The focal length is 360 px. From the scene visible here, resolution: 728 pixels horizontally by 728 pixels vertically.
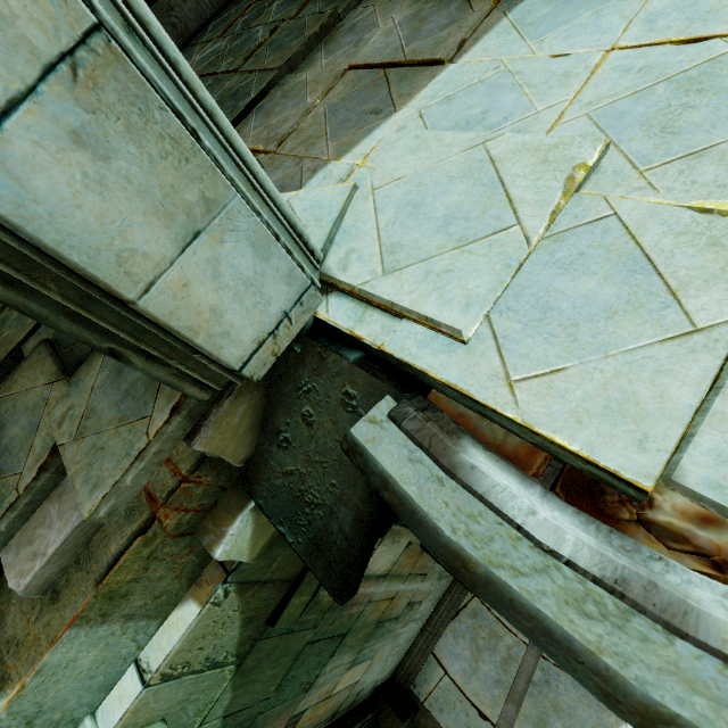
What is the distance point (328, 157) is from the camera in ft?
7.32

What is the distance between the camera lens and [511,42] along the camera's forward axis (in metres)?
2.04

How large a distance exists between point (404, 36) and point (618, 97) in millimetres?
1742

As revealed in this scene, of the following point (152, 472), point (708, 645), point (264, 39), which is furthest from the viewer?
point (264, 39)

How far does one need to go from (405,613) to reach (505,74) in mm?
6918

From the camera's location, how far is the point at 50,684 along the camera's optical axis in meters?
1.86

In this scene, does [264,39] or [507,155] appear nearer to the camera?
[507,155]

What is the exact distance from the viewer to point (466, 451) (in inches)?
45.3

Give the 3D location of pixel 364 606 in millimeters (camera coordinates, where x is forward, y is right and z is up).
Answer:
(4344, 7, -2898)

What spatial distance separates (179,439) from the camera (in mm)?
1727

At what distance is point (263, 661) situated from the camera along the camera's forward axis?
3.07 meters

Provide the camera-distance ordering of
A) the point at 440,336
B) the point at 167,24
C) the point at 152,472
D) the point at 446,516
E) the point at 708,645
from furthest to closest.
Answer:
the point at 167,24
the point at 152,472
the point at 440,336
the point at 446,516
the point at 708,645

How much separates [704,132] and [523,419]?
1228 millimetres

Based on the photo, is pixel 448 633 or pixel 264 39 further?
pixel 448 633

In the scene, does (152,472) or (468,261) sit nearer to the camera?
(468,261)

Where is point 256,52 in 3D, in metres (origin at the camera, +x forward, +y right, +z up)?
(3.56, -1.05, 3.04)

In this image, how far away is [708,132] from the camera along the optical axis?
126 centimetres

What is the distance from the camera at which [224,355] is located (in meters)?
1.28

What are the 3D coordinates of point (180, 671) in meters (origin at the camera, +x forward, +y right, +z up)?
(2.31, -1.17, -1.95)

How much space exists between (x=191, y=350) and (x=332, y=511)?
35.8 inches

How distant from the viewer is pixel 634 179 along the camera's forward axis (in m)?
1.29

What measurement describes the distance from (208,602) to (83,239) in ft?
7.31

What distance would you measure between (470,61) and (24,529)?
12.0 feet
